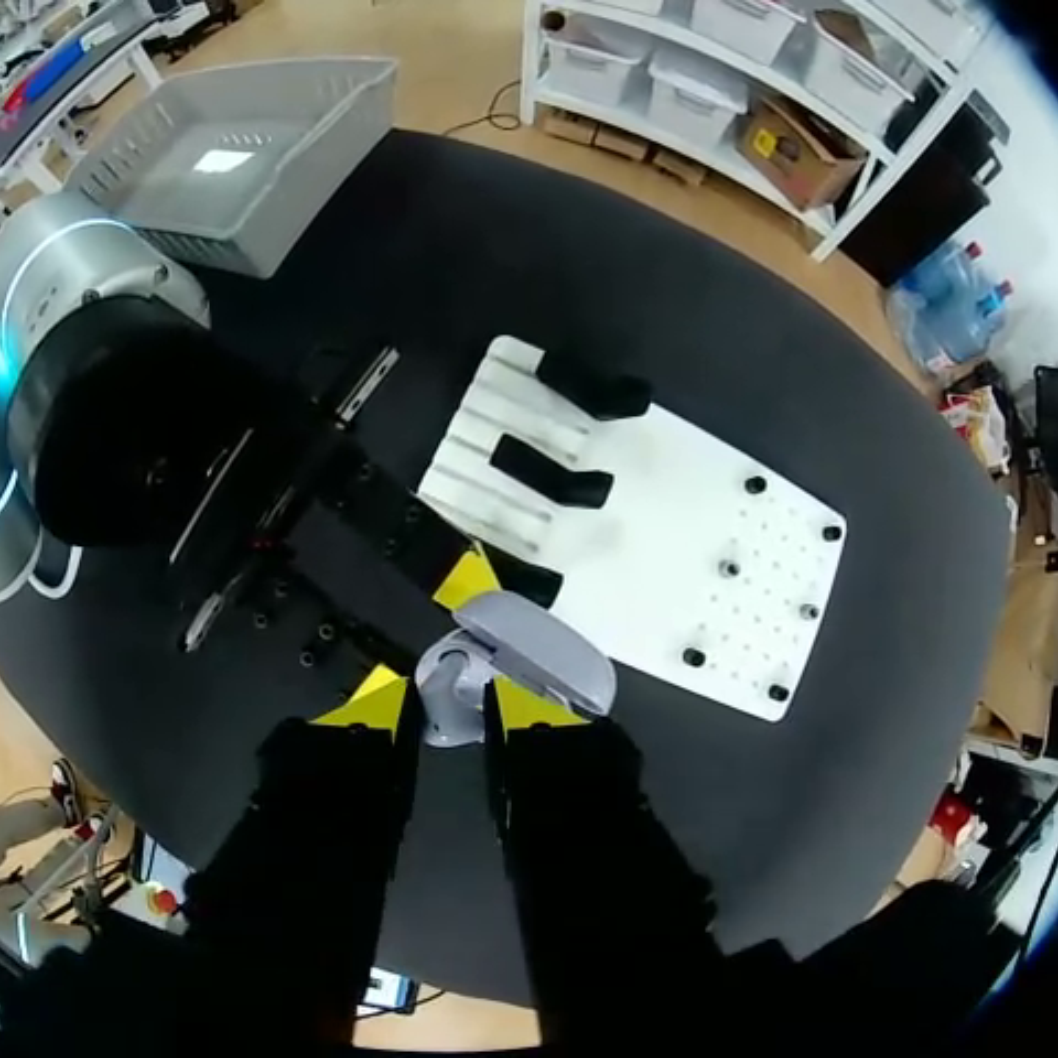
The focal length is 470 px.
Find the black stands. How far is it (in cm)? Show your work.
Position in the image: (549, 472)
Opposite edges: (492, 452), (605, 497)
Span in pixels = √((605 − 492)² + (497 − 452)²) = 122 px
Real span ≈ 6.6 cm
Distance from the camera = focal length × real span ÷ span in pixels = 470 × 6.6 ÷ 122 = 25.4 cm
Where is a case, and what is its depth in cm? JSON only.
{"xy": [516, 644], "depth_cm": 11.1}
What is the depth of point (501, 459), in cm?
25.5
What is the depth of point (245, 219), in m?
0.237
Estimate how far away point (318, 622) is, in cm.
13.9
